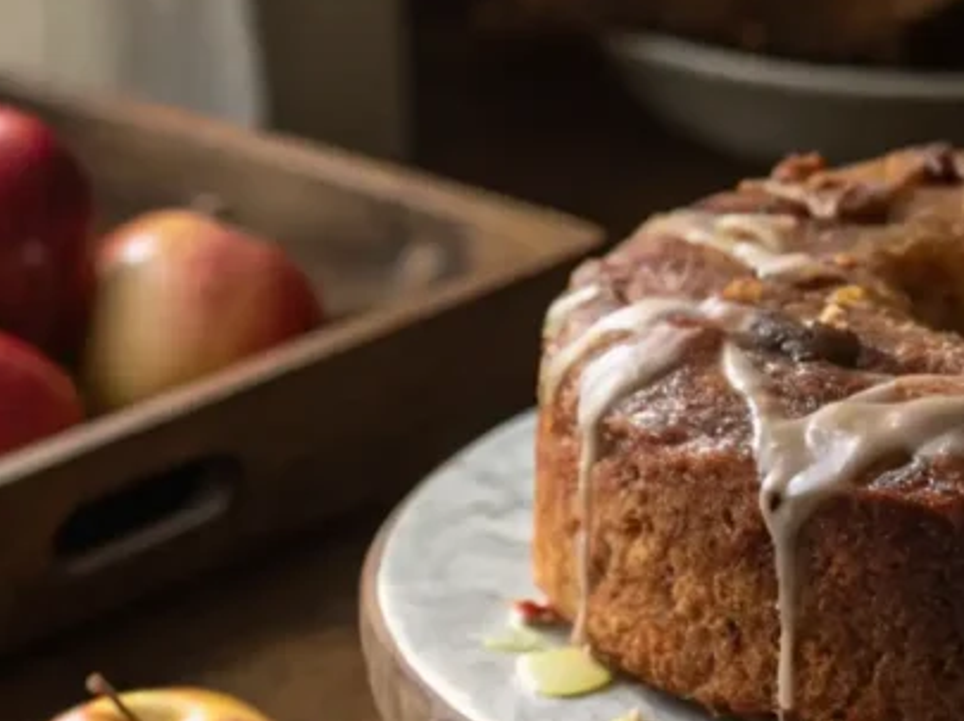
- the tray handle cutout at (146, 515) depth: 48 inches
